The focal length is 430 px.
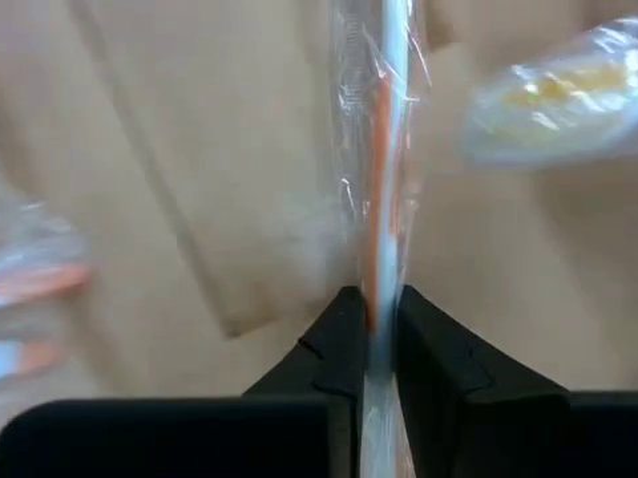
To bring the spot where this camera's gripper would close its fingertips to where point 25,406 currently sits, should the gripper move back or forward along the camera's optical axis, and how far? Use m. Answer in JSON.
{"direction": "forward", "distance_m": 0.027}

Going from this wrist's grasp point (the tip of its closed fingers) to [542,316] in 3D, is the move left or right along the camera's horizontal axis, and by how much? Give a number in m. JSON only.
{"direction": "right", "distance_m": 0.036}

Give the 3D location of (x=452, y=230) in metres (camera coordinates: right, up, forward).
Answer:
(0.032, 0.002, 0.103)

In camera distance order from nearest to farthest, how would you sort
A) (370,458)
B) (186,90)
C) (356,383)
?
(356,383), (370,458), (186,90)

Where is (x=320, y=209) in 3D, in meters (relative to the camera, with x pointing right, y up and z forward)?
(0.001, 0.008, 0.110)

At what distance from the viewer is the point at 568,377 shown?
100mm

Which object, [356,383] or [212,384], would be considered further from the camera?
[212,384]

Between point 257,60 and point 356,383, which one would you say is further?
point 257,60

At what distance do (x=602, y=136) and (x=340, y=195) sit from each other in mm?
59

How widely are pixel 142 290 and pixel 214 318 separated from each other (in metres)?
0.02

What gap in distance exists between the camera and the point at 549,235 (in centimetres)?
9.8

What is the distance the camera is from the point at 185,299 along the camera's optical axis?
0.12 m

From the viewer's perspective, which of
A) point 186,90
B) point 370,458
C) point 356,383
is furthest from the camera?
point 186,90

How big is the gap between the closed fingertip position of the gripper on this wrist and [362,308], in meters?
0.02

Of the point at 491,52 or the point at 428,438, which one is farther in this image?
the point at 491,52

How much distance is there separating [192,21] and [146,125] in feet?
0.10

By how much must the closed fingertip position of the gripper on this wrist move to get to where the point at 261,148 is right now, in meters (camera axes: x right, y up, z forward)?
(-0.032, 0.041, 0.004)

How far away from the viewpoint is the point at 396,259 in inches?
4.07

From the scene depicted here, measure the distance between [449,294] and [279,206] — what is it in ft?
0.16

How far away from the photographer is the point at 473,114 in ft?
0.33

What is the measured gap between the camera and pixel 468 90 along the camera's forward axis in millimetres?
100

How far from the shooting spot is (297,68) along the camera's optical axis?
10.9cm

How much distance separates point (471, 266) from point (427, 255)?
0.035 feet

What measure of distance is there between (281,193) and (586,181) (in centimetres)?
7.3

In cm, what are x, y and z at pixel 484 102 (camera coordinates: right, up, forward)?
(3.9, 3.2, 10.0)

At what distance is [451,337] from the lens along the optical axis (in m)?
0.07

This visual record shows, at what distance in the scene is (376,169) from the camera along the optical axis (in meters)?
0.10
